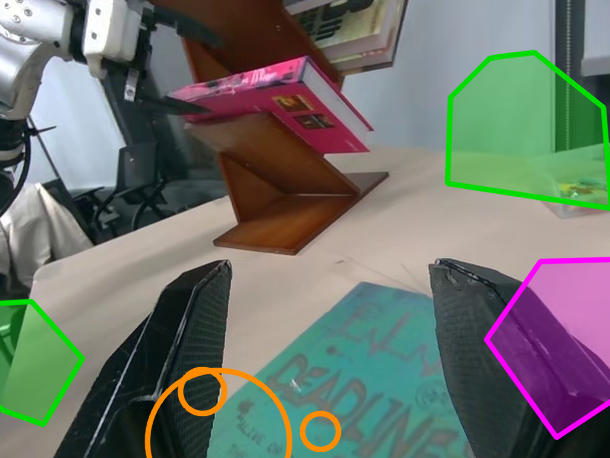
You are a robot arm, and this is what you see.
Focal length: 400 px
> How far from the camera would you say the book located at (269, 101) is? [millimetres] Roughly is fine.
I'd say 471 millimeters.
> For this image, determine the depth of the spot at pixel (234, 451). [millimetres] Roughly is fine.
It's about 234 millimeters away.
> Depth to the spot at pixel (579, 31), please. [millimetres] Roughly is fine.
Roughly 686 millimeters from the viewpoint.
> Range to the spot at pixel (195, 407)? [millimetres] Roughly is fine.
Its depth is about 70 millimeters.
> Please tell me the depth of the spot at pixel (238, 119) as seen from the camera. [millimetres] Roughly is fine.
Looks like 522 millimeters.
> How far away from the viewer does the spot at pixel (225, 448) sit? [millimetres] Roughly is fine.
Looks like 238 millimeters.
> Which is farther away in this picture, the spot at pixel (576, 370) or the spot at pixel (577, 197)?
The more distant is the spot at pixel (577, 197).
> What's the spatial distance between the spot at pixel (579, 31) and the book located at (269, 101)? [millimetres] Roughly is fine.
Close to 590 millimeters.
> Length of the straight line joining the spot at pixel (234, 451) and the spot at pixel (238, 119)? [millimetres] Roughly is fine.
Approximately 403 millimeters.
